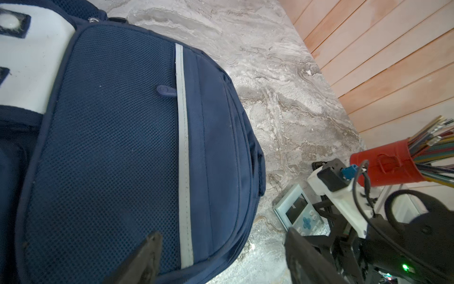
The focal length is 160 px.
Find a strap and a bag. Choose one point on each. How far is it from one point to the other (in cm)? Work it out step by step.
Strap: pixel (186, 252), depth ≈ 12.7 cm
Bag: pixel (147, 159), depth ≈ 14.0 cm
Offset in the image plane ≈ 7.9 cm
Depth offset = 14.0 − 12.7 = 1.3 cm
Distance = √(offset in the image plane² + depth offset²) = √(7.9² + 1.3²) = 8.0 cm
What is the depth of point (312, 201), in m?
0.343
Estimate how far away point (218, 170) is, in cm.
16.5
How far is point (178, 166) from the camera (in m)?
0.148
